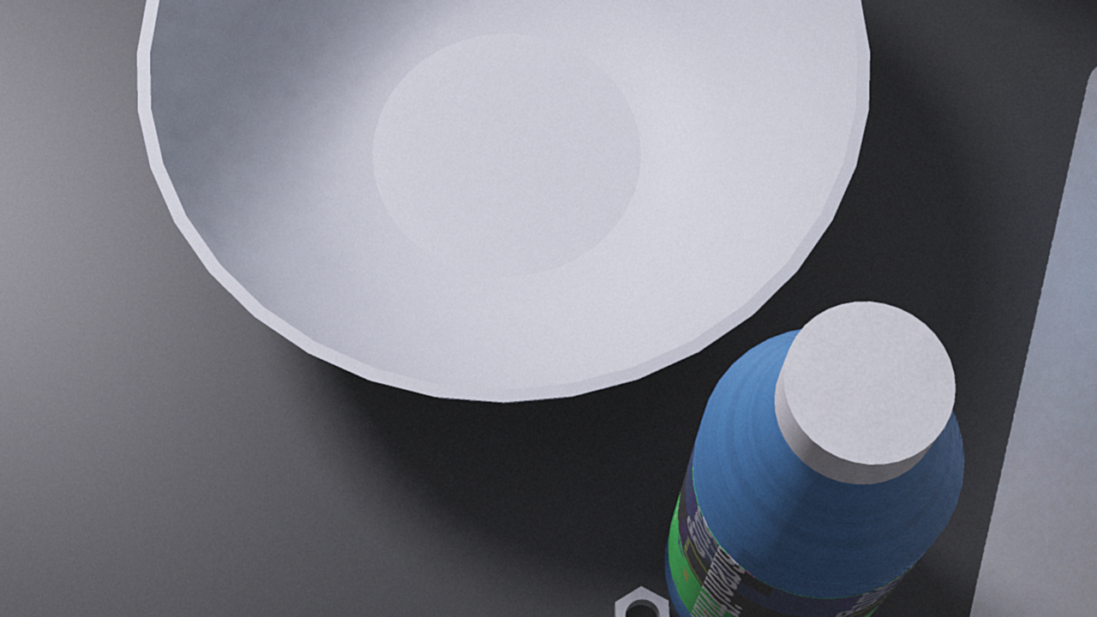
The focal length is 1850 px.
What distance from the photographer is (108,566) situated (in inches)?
17.94

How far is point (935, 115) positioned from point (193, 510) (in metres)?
0.223

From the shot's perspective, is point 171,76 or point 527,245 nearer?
point 171,76

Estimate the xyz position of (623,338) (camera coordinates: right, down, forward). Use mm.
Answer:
(18, 7, 454)

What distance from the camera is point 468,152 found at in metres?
0.492

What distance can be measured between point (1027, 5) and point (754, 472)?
223 mm

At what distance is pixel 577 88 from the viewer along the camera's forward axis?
499mm

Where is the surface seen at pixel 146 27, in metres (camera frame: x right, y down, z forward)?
(-0.096, -0.067, 0.443)

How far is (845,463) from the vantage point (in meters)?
0.320

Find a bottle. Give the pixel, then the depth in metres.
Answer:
[818, 470], 0.330 metres

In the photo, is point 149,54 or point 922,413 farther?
point 149,54

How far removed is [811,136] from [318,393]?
14.0 centimetres

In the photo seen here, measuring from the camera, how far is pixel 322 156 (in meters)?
0.488

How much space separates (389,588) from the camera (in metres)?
0.455

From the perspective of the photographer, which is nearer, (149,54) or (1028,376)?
(149,54)

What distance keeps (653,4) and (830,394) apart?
7.94 inches

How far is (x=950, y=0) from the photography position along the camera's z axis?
0.514 metres

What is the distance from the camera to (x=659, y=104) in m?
0.496
